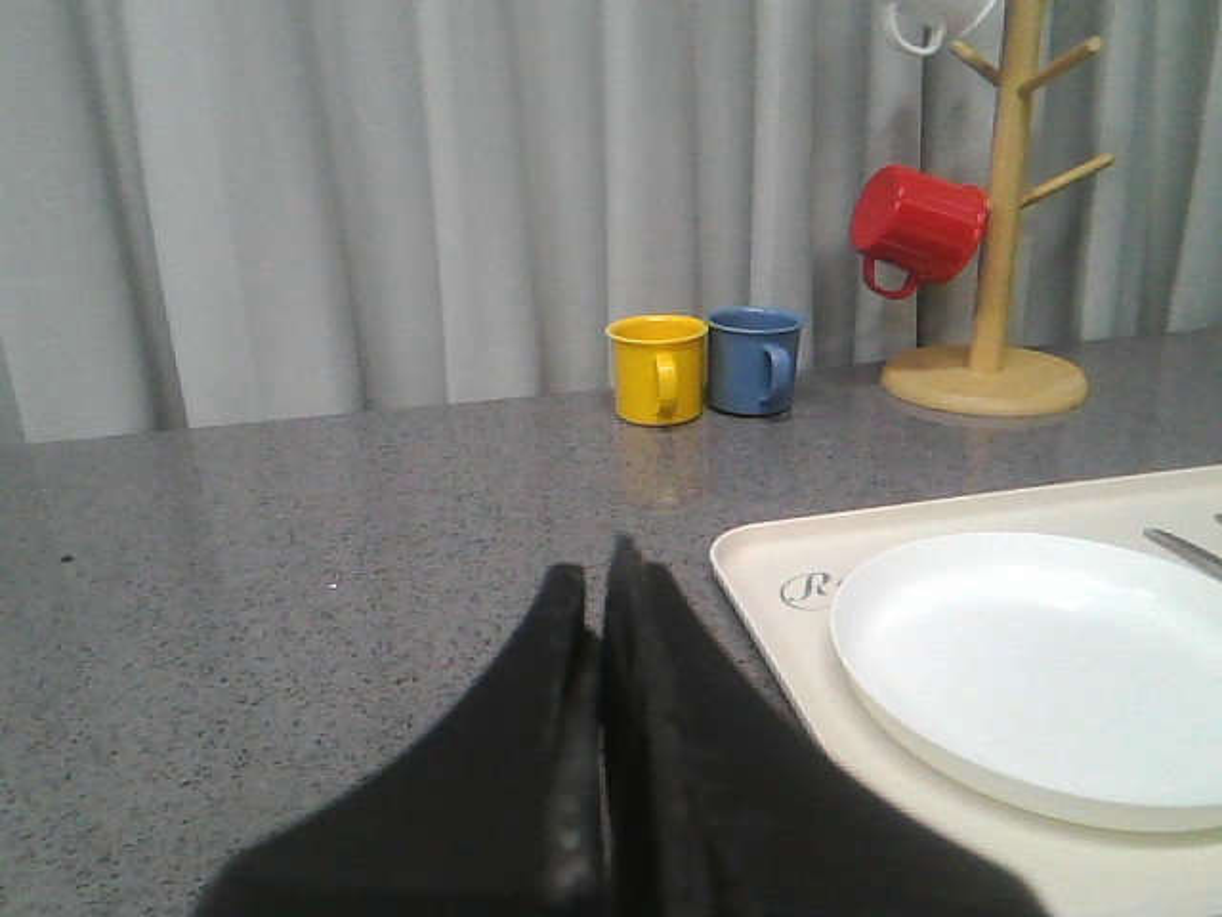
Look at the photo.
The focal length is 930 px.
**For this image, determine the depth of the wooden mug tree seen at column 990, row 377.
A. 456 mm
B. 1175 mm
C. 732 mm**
C

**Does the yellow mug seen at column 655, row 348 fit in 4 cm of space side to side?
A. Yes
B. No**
B

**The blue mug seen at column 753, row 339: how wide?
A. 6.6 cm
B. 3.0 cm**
A

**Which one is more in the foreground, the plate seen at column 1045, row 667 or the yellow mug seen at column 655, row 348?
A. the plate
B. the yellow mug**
A

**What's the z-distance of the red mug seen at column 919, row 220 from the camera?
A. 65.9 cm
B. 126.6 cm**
A

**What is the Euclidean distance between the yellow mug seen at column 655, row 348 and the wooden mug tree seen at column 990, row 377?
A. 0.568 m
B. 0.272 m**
B

